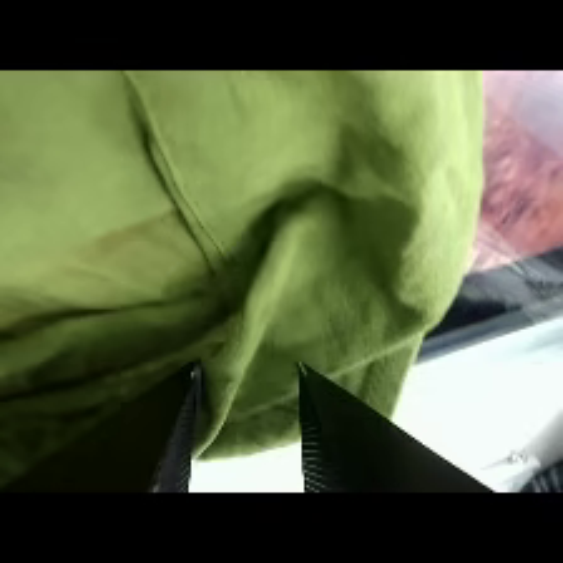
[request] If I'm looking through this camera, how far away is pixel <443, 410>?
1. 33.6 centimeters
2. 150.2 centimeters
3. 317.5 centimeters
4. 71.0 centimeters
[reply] 1
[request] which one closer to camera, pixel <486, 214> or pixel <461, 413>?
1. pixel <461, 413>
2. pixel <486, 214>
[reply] 2
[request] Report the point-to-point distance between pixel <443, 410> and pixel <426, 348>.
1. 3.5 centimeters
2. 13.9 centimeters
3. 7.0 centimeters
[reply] 3
